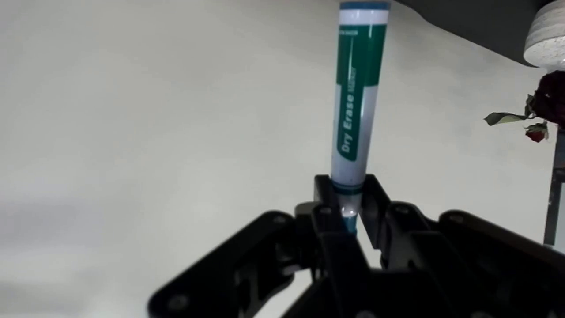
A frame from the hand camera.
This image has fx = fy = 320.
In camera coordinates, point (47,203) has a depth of 404 millimeters.
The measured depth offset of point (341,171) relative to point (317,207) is 21 millimeters.
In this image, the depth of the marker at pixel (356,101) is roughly 131 millimeters.
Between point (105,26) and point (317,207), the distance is 421 millimeters.
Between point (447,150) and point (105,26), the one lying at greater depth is point (447,150).
